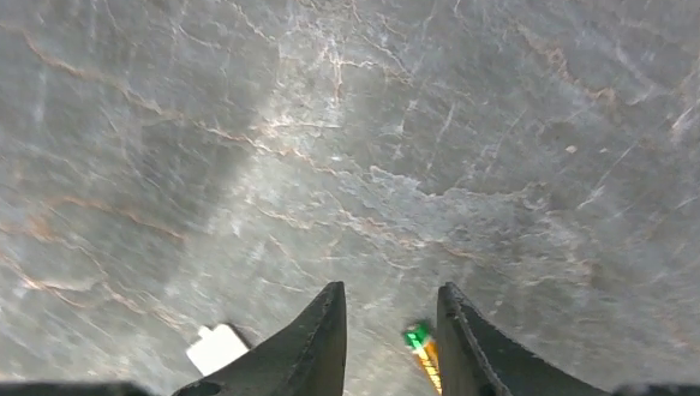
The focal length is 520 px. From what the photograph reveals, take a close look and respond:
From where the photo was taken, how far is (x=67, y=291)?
24.1 cm

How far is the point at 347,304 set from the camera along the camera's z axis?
0.710 ft

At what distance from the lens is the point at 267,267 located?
221 mm

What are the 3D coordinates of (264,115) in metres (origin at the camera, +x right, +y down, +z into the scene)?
(-0.033, -0.032, 0.213)

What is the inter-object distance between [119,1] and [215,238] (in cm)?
10.0

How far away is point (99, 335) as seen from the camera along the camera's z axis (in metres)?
0.241

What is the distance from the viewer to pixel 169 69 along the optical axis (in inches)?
8.58

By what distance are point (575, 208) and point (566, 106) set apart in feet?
0.127

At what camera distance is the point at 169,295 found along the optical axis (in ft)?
0.760

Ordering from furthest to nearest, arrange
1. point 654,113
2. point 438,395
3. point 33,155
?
point 33,155 > point 438,395 > point 654,113

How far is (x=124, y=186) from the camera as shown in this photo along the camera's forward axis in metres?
0.229

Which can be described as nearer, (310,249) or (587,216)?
(587,216)

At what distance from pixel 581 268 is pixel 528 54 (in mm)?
84

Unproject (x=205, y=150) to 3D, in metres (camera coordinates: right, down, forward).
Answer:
(-0.058, -0.019, 0.219)

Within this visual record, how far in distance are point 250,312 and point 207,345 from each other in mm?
24

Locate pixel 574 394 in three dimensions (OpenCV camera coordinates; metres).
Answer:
(0.032, 0.028, 0.069)

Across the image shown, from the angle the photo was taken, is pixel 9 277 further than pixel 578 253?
Yes

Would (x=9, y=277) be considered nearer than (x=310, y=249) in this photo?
No

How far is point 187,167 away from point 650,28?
185 mm

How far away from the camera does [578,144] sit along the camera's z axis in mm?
190

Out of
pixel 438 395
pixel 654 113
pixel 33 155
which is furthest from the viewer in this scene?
pixel 33 155

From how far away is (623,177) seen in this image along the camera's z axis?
188 mm

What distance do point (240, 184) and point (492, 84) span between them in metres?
0.108
